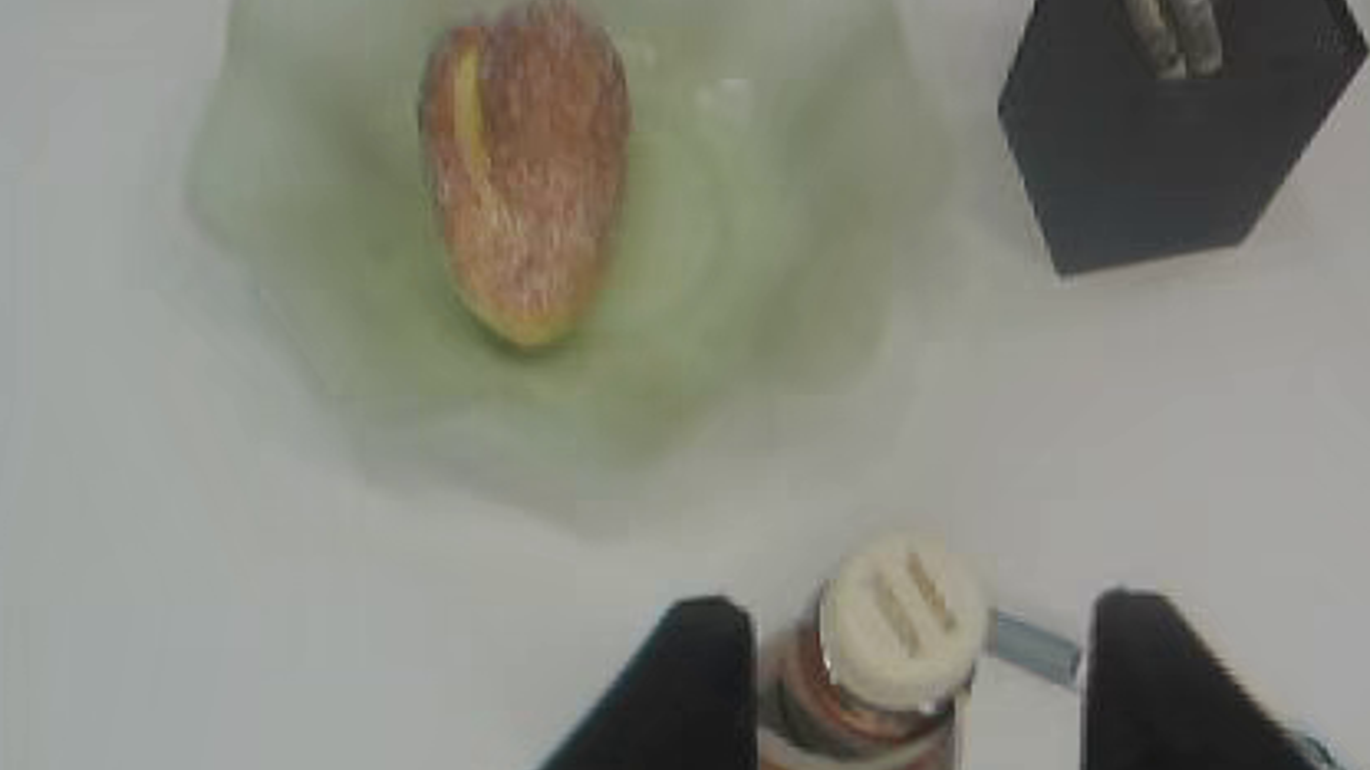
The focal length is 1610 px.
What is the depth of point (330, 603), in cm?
45.4
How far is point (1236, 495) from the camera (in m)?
0.522
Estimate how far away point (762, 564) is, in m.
0.481
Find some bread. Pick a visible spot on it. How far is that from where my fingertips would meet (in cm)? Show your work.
Where the fingertips would meet: pixel (923, 714), depth ≈ 12.0 cm
Bread: pixel (521, 110), depth ≈ 46.6 cm
Ahead = object depth − fingertip depth = 46.6 − 12.0 = 34.6 cm
Right of the fingertips ≈ -10.9 cm
Down from the fingertips ≈ -8.3 cm
Distance = √(ahead² + right² + down²) = √(34.6² + (-10.9)² + (-8.3)²) = 37.2 cm
